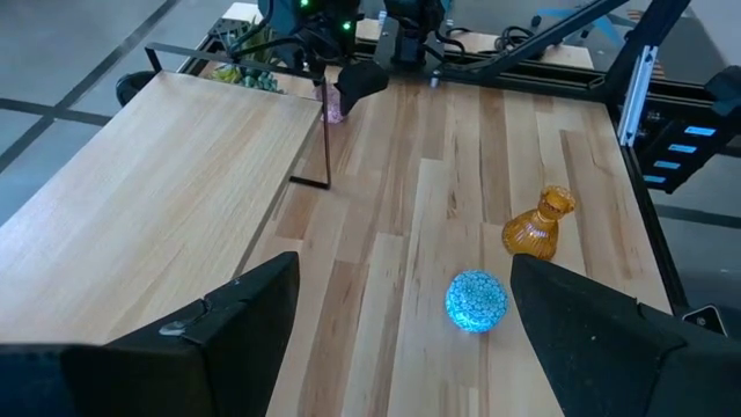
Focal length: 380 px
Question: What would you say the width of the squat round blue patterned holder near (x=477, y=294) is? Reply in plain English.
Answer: About 2.5 inches across.

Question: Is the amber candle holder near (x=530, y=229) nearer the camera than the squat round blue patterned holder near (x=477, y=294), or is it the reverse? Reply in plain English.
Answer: the squat round blue patterned holder

